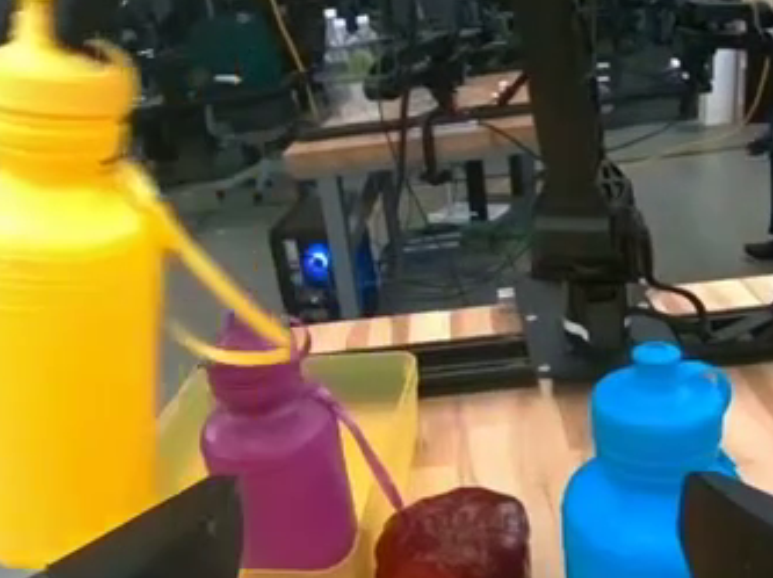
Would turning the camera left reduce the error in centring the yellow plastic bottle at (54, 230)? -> yes
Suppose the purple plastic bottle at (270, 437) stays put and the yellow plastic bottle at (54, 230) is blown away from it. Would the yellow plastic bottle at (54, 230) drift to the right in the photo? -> no
